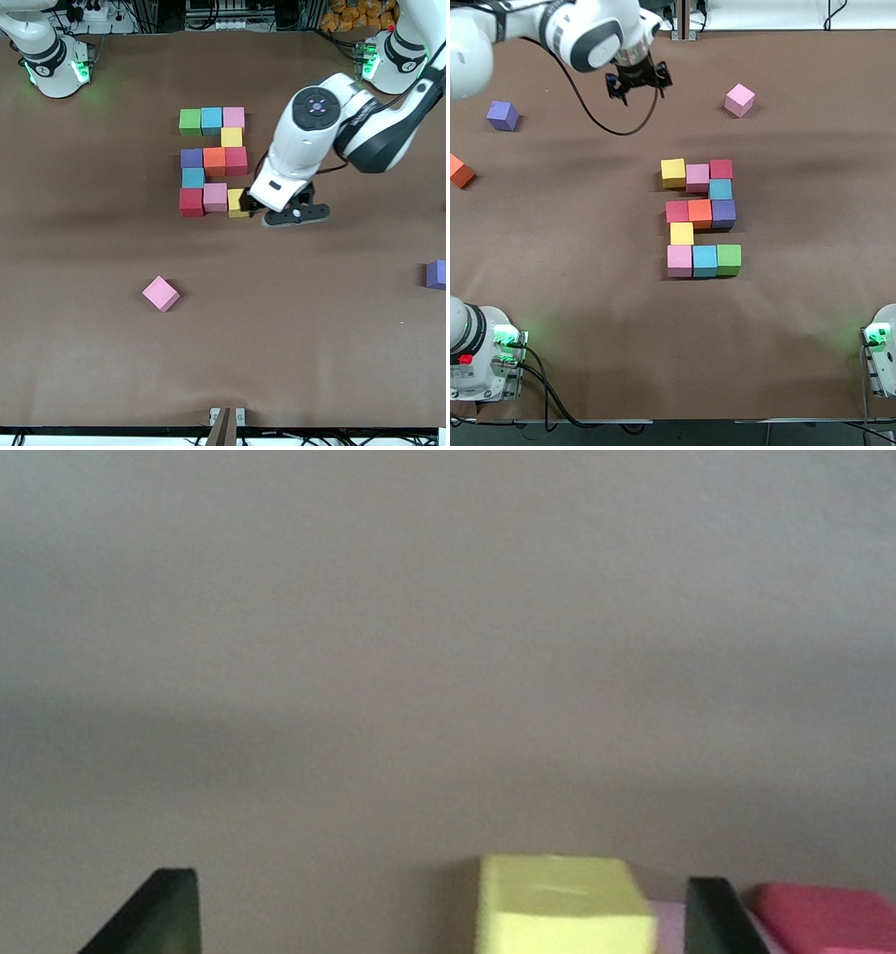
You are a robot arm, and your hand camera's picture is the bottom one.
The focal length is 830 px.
Operator: Sideways distance, fingertips to the yellow block at <558, 948>?
Robot: Estimate: 0.035 m right.
Operator: Tell me the up/down offset of the yellow block at <558, 948> relative to the end effector's line of sight in the wrist image.
Robot: Moving 0.087 m down aligns it.
Operator: How far ahead, along the approach direction, is the yellow block at <558, 948> from the gripper fingers?
Robot: 0.156 m or so.
